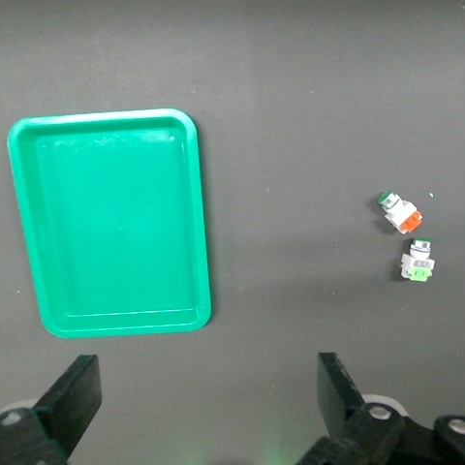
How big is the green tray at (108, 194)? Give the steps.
Real size ≈ 33.1 cm
Edges: (100, 113), (118, 334)
Size in the image = sqrt((118 - 100)^2 + (334 - 113)^2) = 222 px
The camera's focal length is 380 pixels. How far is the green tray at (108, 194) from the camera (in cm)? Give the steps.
Distance = focal length * real size / size in the image = 380 * 33.1 / 222 = 56.7 cm
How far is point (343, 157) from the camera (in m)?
0.554
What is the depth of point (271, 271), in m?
0.594
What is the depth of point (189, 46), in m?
0.517
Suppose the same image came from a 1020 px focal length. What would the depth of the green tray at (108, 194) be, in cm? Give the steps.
Distance = focal length * real size / size in the image = 1020 * 33.1 / 222 = 152.1 cm
